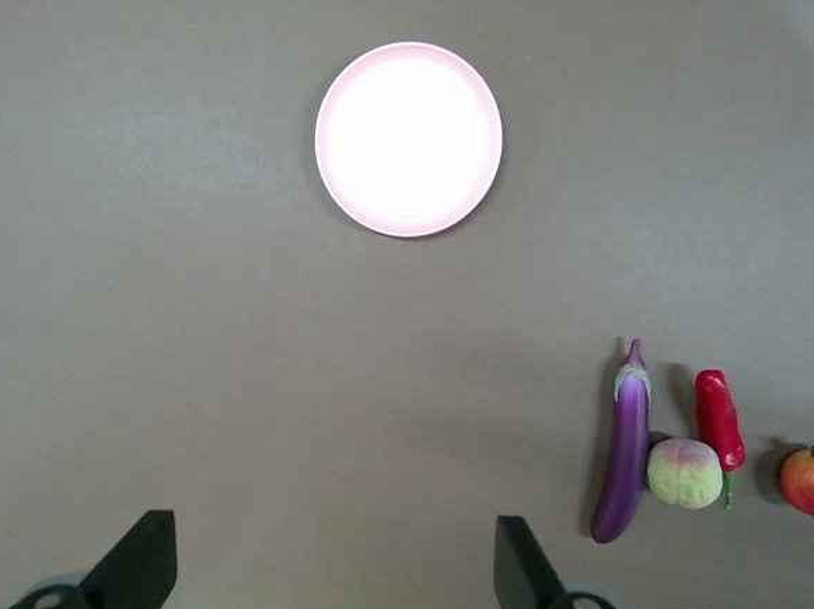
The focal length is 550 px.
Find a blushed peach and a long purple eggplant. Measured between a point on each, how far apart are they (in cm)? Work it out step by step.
Blushed peach: pixel (684, 472), depth: about 59.6 cm
Long purple eggplant: pixel (625, 445), depth: about 61.9 cm
Offset across the image: about 6.0 cm
Depth offset = 61.9 - 59.6 = 2.3 cm
Total distance = sqrt(offset across the image^2 + depth offset^2) = sqrt(6.0^2 + 2.3^2) = 6.4 cm
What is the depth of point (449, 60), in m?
0.556
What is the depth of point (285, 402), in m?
0.649
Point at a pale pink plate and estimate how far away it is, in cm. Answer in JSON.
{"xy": [408, 137], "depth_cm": 58.2}
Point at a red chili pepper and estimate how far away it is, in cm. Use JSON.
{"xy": [719, 420], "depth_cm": 61.0}
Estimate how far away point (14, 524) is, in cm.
68.1
